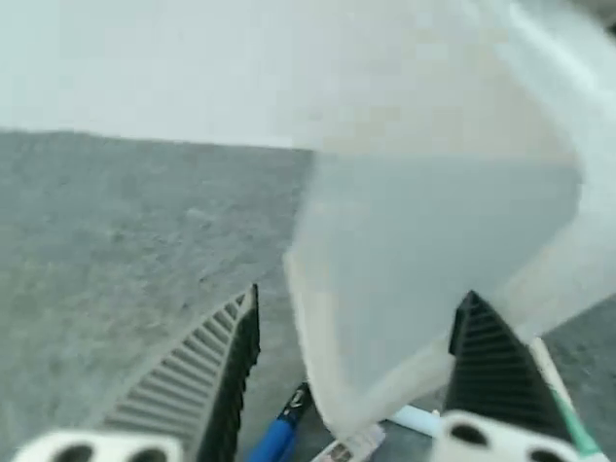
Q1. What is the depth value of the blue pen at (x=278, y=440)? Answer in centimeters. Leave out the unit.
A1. 22.1

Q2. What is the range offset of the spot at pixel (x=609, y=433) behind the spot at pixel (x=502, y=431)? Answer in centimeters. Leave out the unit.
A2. 17.9

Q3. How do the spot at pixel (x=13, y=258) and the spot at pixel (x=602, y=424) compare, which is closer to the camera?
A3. spot at pixel (x=602, y=424)

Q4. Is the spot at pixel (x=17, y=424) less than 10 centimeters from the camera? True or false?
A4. False.

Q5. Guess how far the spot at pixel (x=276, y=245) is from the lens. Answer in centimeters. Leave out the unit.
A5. 33.5

